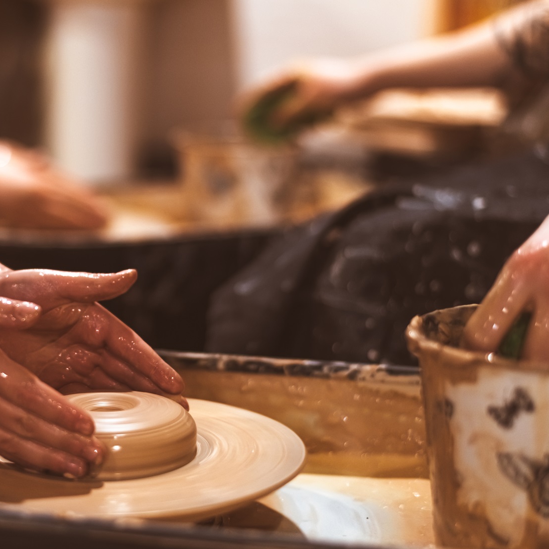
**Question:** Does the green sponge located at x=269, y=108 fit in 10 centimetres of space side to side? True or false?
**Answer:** true

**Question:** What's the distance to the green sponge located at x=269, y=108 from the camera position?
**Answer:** Looks like 1616 millimetres.

